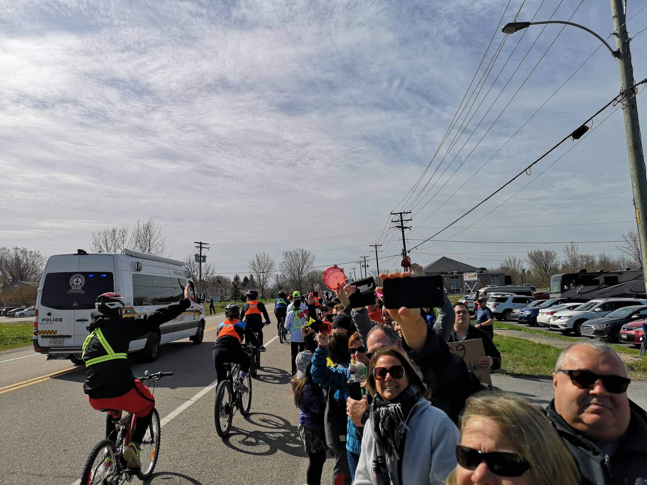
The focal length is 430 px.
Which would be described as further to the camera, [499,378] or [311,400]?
[499,378]

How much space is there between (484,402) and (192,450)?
4.97m

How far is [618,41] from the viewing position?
363 inches

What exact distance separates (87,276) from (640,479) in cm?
1222

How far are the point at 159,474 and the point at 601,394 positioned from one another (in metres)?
4.61

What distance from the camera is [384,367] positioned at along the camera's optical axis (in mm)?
2244

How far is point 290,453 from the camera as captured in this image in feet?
17.5

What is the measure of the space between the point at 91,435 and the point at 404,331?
596 centimetres

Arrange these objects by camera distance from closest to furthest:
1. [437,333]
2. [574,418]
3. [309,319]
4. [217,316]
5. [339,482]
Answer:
[574,418] → [437,333] → [339,482] → [309,319] → [217,316]

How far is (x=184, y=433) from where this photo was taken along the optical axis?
6.10m

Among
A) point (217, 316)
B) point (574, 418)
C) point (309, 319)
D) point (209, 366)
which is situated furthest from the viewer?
point (217, 316)

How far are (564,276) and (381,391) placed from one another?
4133 cm

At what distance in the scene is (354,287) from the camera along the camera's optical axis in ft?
10.8

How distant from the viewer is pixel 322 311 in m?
11.4

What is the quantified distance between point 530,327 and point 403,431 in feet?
88.7

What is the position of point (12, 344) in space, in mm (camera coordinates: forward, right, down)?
(18625, -13619, 4462)

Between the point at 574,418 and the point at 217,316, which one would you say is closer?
the point at 574,418

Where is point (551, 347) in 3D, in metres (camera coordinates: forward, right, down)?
(13.94, 7.45, 3.44)

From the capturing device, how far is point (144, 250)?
126 feet

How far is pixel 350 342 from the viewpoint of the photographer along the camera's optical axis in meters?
3.88

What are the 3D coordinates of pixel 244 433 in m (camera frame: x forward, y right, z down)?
(6.14, -1.14, 2.76)

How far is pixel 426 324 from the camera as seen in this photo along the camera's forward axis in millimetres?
2213

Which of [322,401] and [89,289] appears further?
[89,289]
